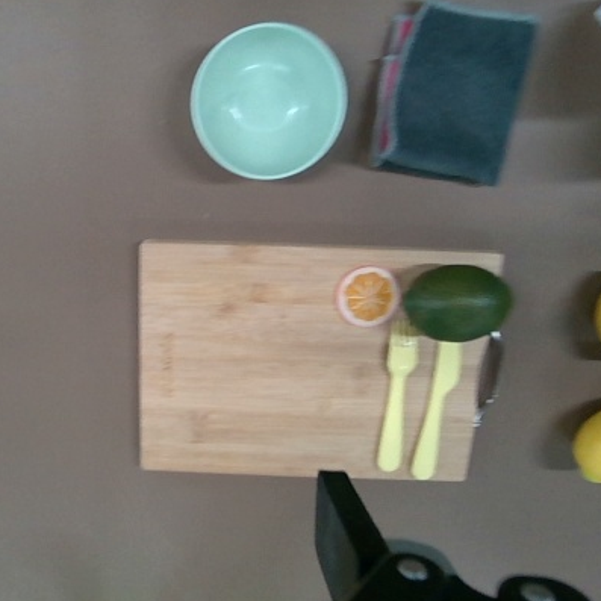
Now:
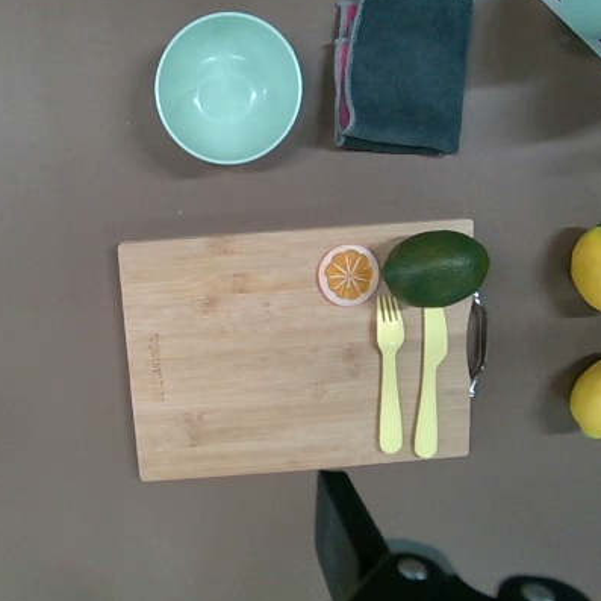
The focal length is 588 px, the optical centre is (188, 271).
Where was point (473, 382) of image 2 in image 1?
[479, 412]
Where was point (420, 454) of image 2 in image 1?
[416, 475]
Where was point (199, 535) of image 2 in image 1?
[192, 523]
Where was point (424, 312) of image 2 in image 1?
[439, 342]
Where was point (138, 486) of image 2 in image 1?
[139, 474]
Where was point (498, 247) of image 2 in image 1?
[526, 283]
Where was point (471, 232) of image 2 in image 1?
[499, 267]
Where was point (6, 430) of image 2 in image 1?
[17, 407]
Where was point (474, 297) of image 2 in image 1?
[492, 334]
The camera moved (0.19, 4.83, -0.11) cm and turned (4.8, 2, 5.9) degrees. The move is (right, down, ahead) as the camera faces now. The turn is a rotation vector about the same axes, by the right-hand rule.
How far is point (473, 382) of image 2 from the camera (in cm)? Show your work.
In image 1: (479, 412)
Lens distortion: small
Without the rotation = (479, 412) rotated by (-4.8, -2, -5.9) degrees = (475, 432)
Shift in y = 432 - 382 = 50 px
Pixels from centre = 432 - 271 = 161 px
Depth = (focal length * move down - pixels from centre * move ahead) / shift = (588 * 4.83 - 161 * (-0.11)) / 50 = (2840.04 - (-17.71)) / 50 = 2857.75 / 50 = 57.2 cm
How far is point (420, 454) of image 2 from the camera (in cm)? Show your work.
In image 1: (416, 475)
Lens distortion: small
Without the rotation = (416, 475) rotated by (-4.8, -2, -5.9) degrees = (422, 504)
Shift in y = 504 - 454 = 50 px
Pixels from centre = 504 - 271 = 233 px
Depth = (focal length * move down - pixels from centre * move ahead) / shift = (588 * 4.83 - 233 * (-0.11)) / 50 = (2840.04 - (-25.63)) / 50 = 2865.67 / 50 = 57.3 cm
